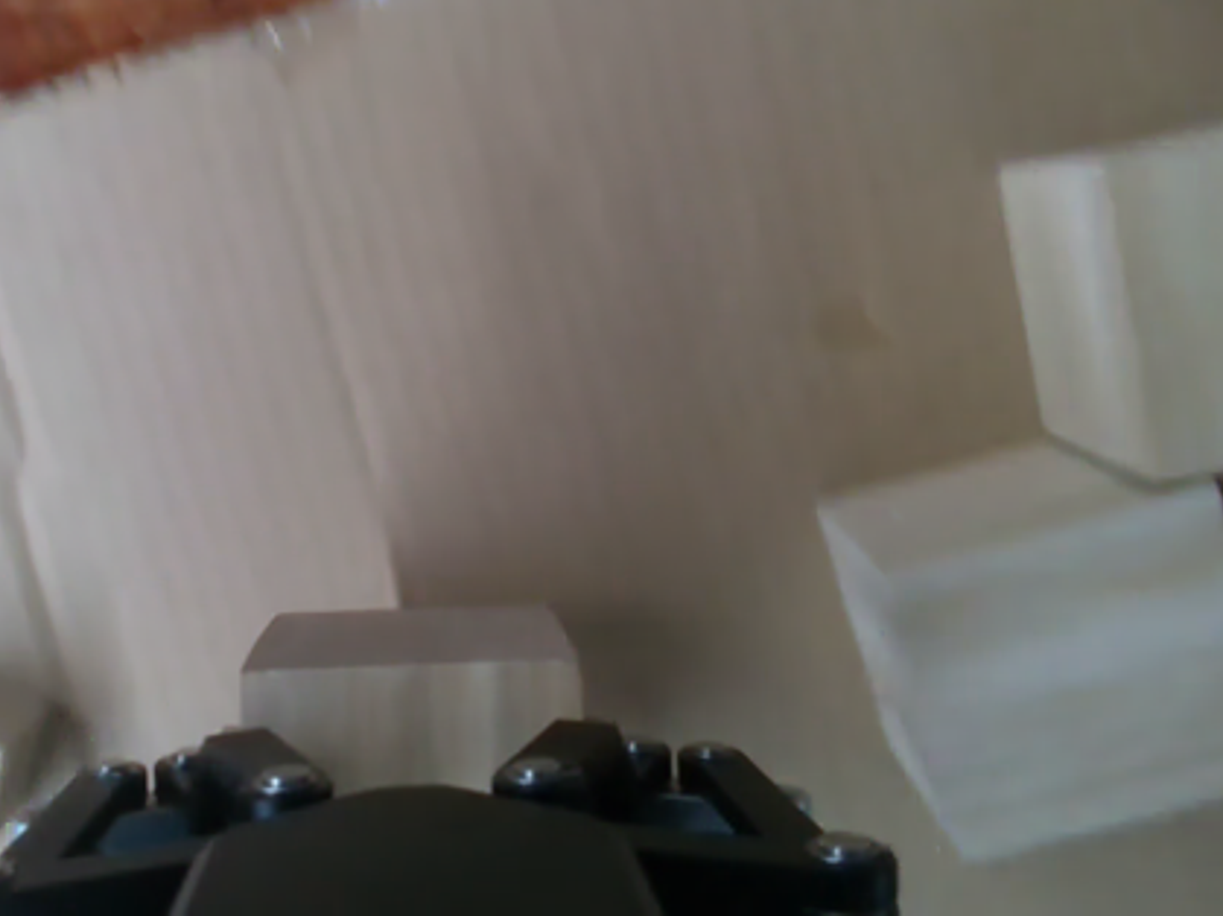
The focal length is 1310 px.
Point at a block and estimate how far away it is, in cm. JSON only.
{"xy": [1180, 231], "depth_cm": 23.0}
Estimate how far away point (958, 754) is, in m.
0.245
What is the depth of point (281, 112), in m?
0.302
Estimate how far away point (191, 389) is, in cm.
31.0
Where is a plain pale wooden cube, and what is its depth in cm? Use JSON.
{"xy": [1052, 622], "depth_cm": 24.1}
